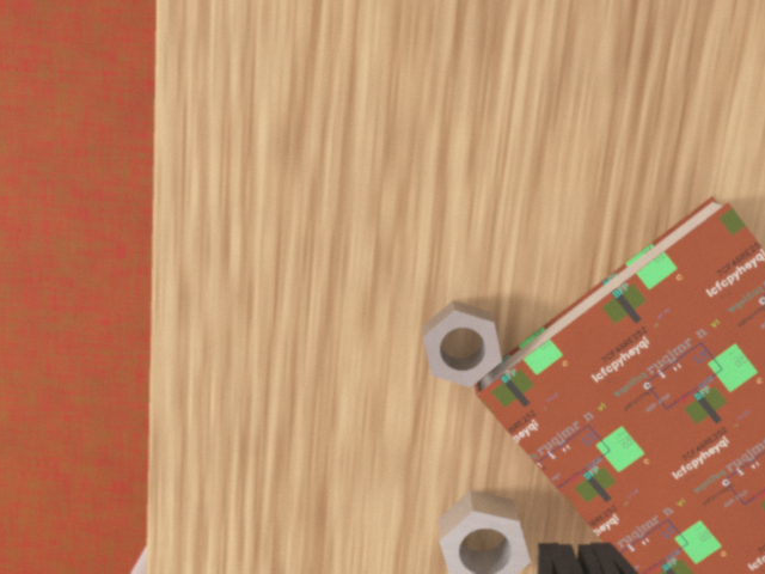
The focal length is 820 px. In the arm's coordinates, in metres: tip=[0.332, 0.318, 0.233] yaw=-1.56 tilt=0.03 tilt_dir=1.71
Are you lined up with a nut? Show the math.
Nut: at (471, 364)
Where the gripper would land: (458, 218)
Error right in the picture ≈ 0.005 m
Error up in the picture ≈ -0.065 m
Picture right, in the arm's axes = (cos(yaw), sin(yaw)) = (cos(-1.56), sin(-1.56)) = (0.011, -1.000)
Picture up, in the arm's axes = (-sin(yaw), cos(yaw)) = (1.000, 0.011)
Move = error right × picture right + error up × picture up = 0.005 × (0.011, -1.000) + (-0.065) × (1.000, 0.011) = (-0.065, -0.006) m
Target = tip + move = (0.332, 0.318) + (-0.065, -0.006) = (0.267, 0.312) m
Length of the move = √((-0.065)² + (-0.006)²) = 0.065 m
Lined up (within 0.02 m)? 0.065 ≥ 0.02, so no
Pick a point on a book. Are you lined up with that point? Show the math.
Book: at (708, 416)
Where the gripper would land: (458, 218)
Error right in the picture ≈ 0.111 m
Error up in the picture ≈ -0.087 m
Picture right, in the arm's axes = (cos(yaw), sin(yaw)) = (cos(-1.56), sin(-1.56)) = (0.011, -1.000)
Picture up, in the arm's axes = (-sin(yaw), cos(yaw)) = (1.000, 0.011)
Move = error right × picture right + error up × picture up = 0.111 × (0.011, -1.000) + (-0.087) × (1.000, 0.011) = (-0.086, -0.112) m
Target = tip + move = (0.332, 0.318) + (-0.086, -0.112) = (0.246, 0.206) m
Length of the move = √((-0.086)² + (-0.112)²) = 0.141 m
Lined up (within 0.02 m)? 0.141 ≥ 0.02, so no
